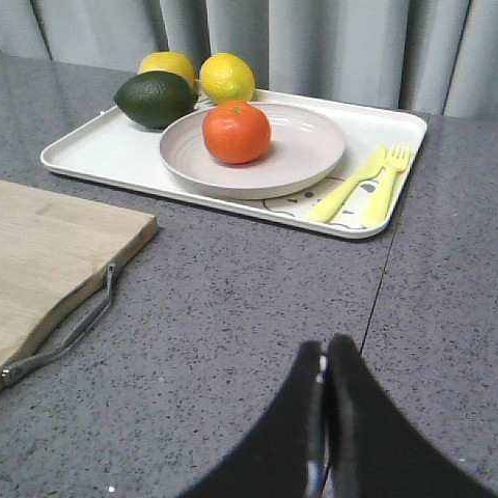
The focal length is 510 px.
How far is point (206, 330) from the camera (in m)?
0.37
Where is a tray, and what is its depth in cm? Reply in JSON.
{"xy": [110, 150], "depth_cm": 57.4}
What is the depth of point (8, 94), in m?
0.69
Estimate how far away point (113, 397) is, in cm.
32.4
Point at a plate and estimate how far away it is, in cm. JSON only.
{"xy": [308, 144], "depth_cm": 59.0}
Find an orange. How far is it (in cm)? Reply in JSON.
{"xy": [237, 127], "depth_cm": 51.8}
